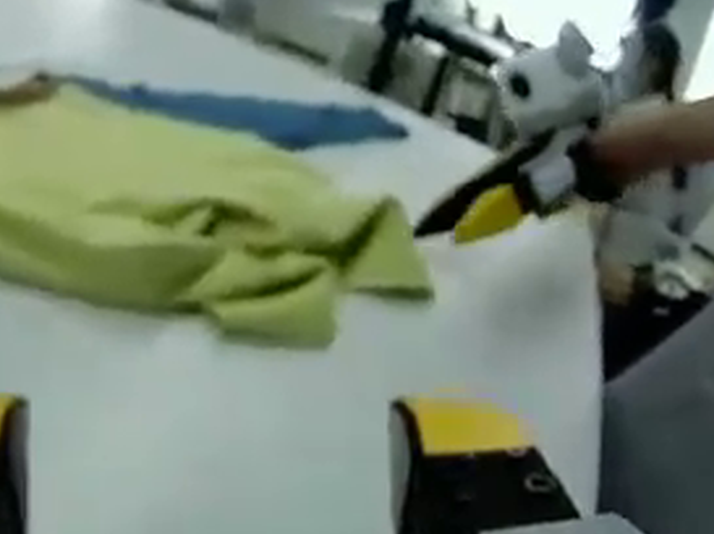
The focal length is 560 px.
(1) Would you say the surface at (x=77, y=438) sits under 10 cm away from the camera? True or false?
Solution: false
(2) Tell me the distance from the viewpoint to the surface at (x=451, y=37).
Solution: about 92.6 cm
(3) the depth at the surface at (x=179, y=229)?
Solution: about 27.7 cm
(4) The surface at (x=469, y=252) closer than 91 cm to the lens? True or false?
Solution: true
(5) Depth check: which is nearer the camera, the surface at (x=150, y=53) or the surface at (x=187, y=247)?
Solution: the surface at (x=187, y=247)
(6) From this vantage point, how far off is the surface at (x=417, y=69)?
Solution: about 216.5 cm
